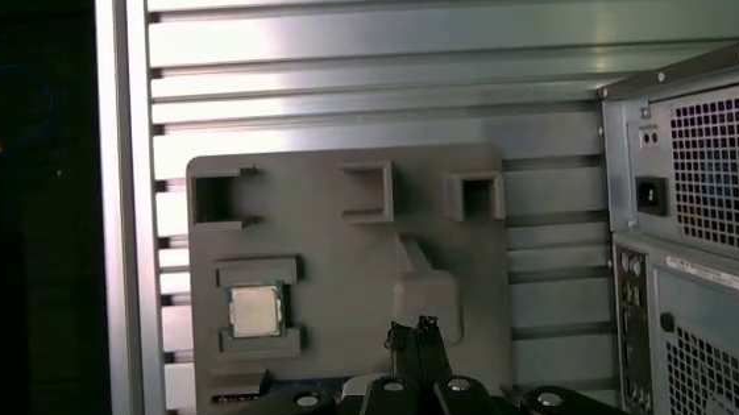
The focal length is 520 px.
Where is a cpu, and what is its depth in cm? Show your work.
Location: (256, 310)
Opposite edges: (229, 313), (282, 310)
Span in the image = √((282 - 229)² + (313 - 310)²) = 53 px
Actual span ≈ 3.5 cm
Depth = focal length · actual span / span in the image = 520 · 3.5 / 53 = 34.3 cm
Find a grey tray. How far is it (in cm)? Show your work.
Location: (320, 243)
Opposite edges: (191, 290), (509, 271)
Span in the image = √((509 - 191)² + (290 - 271)²) = 319 px
Actual span ≈ 22.1 cm
Depth = focal length · actual span / span in the image = 520 · 22.1 / 319 = 36.0 cm
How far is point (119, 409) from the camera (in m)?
0.360
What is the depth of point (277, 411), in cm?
9.8
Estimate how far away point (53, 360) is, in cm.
118.2
